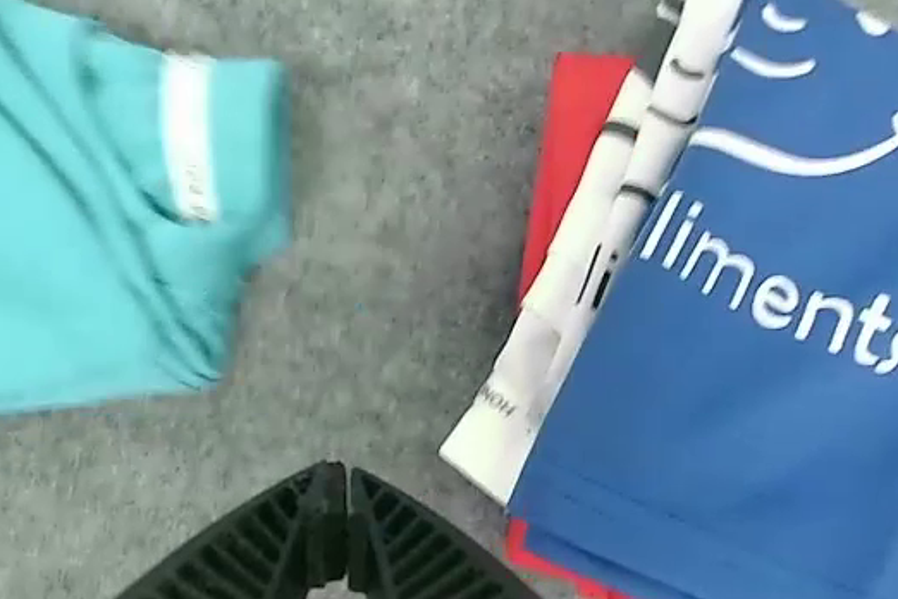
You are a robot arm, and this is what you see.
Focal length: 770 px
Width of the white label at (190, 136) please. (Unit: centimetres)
About 1.3 centimeters.
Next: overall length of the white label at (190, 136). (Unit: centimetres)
About 4.5 centimeters.
